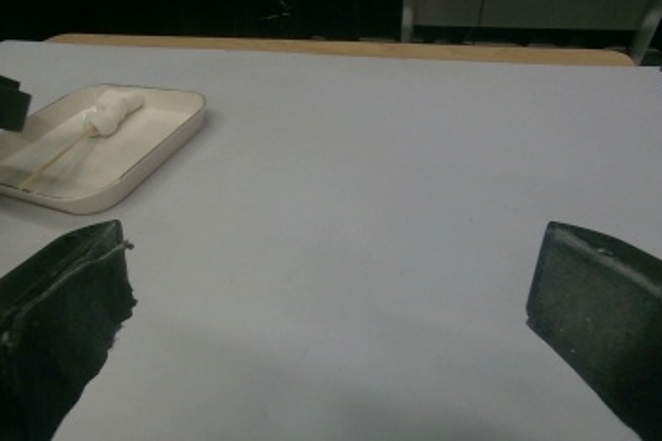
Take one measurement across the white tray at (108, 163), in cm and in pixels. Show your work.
Physical size ≈ 15.7 cm
Edge pixels: (10, 195), (189, 93)
Size in pixels = √((189 − 10)² + (195 − 93)²) = 206 px
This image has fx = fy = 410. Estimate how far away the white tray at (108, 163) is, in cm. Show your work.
Depth = focal length × physical size / size in pixels = 410 × 15.7 / 206 = 31.2 cm
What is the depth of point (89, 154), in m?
0.323
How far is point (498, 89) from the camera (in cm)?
32.9
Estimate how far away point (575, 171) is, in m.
0.242
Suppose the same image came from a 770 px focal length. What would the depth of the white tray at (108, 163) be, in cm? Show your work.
Depth = focal length × physical size / size in pixels = 770 × 15.7 / 206 = 58.7 cm
